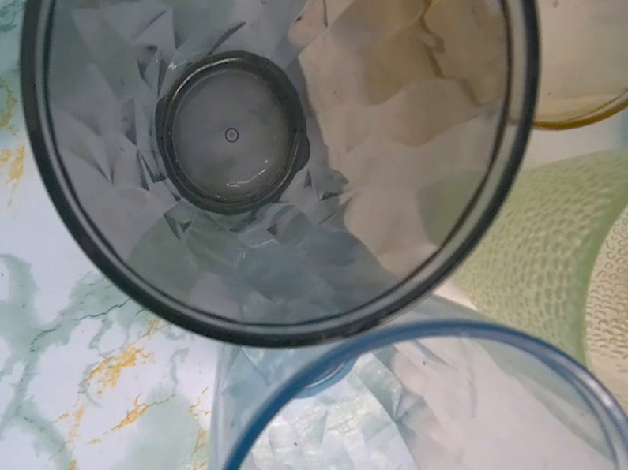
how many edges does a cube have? A cube has 12 edges.
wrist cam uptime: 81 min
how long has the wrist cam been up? The wrist cam has been up for 81 minutes.
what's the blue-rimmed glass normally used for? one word Drinking
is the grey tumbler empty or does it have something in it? The grey tumbler is empty.
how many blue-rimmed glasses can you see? Just one
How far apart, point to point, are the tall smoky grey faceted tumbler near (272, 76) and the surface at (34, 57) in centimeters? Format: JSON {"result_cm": 14.4}
